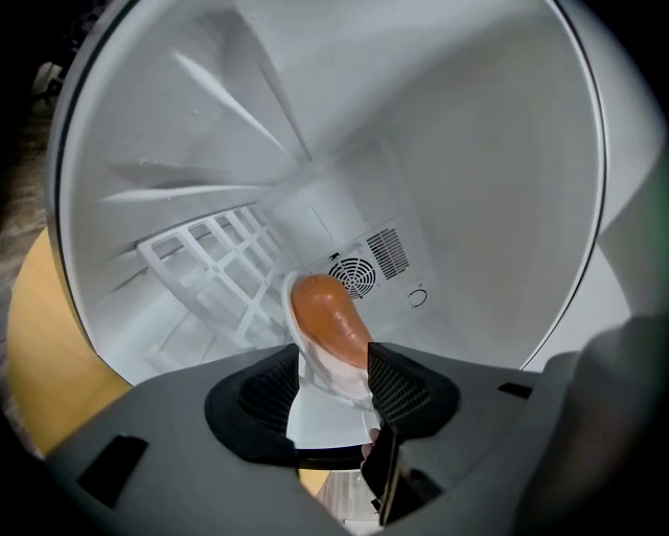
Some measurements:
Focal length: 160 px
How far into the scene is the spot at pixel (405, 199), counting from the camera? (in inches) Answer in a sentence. The spot at pixel (405, 199) lies at roughly 8.2 inches from the camera.
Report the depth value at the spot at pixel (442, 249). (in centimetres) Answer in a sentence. Along the camera's viewing axis, the spot at pixel (442, 249) is 19.7 centimetres out.
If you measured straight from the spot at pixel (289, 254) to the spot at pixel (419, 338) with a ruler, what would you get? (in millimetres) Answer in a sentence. Between the spot at pixel (289, 254) and the spot at pixel (419, 338), the distance is 294 millimetres.
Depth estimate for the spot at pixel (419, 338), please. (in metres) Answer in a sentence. Looking through the camera, the spot at pixel (419, 338) is about 0.283 metres away.
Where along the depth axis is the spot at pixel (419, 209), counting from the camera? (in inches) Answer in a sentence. The distance from the camera to the spot at pixel (419, 209) is 7.8 inches.
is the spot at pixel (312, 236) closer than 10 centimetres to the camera No
